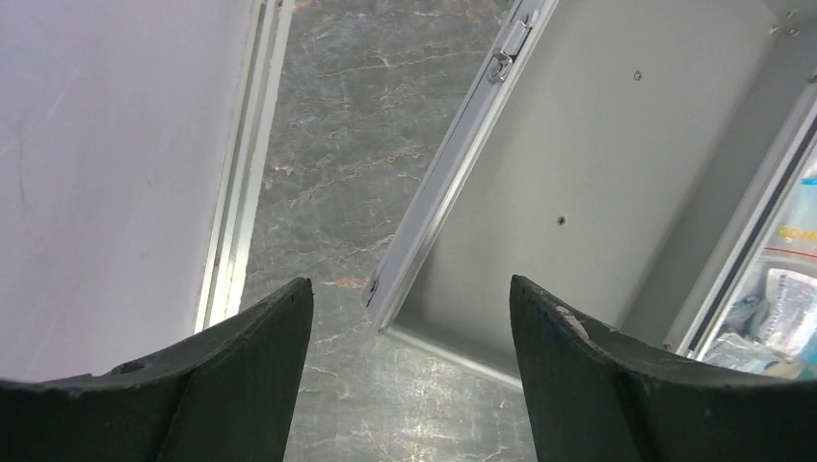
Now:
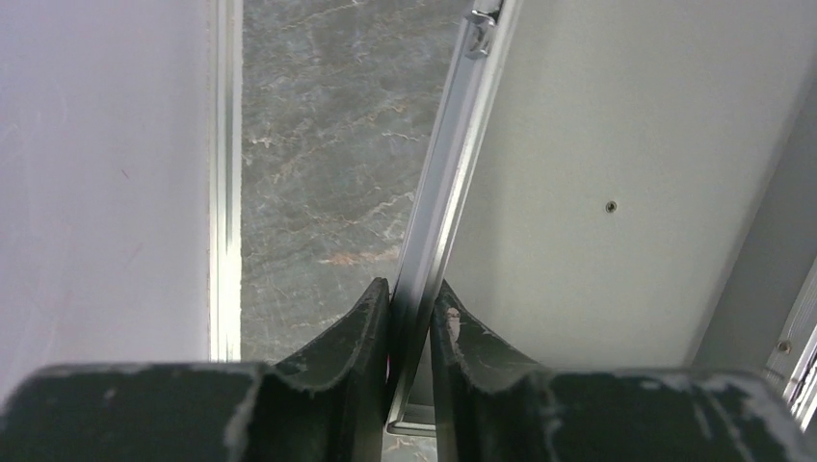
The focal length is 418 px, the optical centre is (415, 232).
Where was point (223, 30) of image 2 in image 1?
[261, 69]
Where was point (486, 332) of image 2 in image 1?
on the gripper
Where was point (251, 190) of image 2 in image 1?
[267, 211]
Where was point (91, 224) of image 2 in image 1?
[111, 224]
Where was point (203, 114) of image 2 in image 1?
[227, 139]
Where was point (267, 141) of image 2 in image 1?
[289, 170]
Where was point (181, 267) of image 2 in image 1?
[179, 279]
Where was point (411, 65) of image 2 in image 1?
[430, 121]
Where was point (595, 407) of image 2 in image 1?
on the gripper
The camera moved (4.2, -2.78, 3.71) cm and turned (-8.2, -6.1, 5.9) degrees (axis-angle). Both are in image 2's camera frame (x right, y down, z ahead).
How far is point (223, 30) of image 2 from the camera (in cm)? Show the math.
Same point in image 1: (261, 69)
Lens distortion: small
Corrected for the turn = (261, 69) rotated by (8.2, 6.1, -5.9) degrees = (282, 19)
Parallax in x = 282 - 223 = 59 px
Pixels from centre = 282 - 415 = -133 px
Depth = (focal length * move right - pixels from centre * move ahead) / parallax = (418 * 4.2 - (-133) * 3.71) / 59 = (1755.6 - (-493.43)) / 59 = 2249.03 / 59 = 38.1 cm
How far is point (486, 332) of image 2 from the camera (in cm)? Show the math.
Same point in image 1: it moves with the camera, so can't triangulate
Depth by eye: about 9.2 cm
